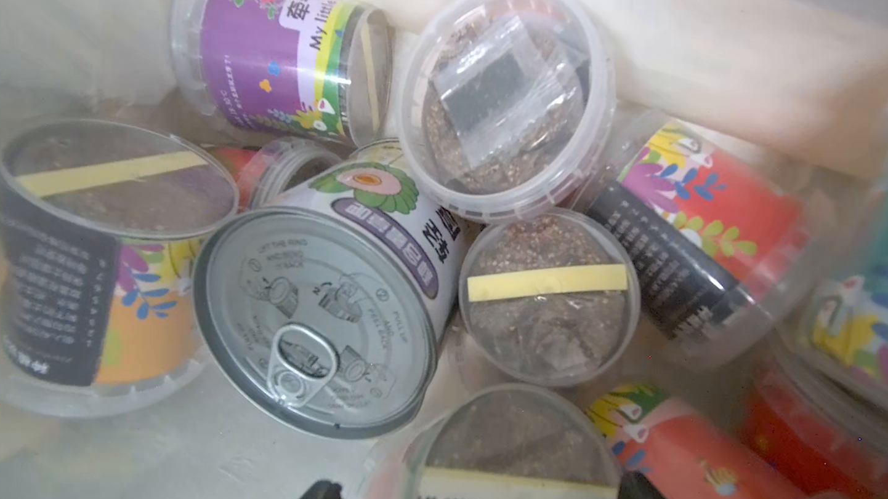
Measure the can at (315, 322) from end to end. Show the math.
Real size: about 9.3 cm
Endpoints: (225, 373), (467, 239)
Size in the image = sqrt((467 - 225)^2 + (373 - 239)^2) = 277 px
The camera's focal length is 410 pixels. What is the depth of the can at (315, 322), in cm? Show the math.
Depth = focal length * real size / size in the image = 410 * 9.3 / 277 = 13.8 cm
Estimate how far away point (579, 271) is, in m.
0.133
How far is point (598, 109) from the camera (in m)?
0.129
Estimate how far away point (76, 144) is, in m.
0.134
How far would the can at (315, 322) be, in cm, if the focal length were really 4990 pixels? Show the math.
Depth = focal length * real size / size in the image = 4990 * 9.3 / 277 = 167.5 cm
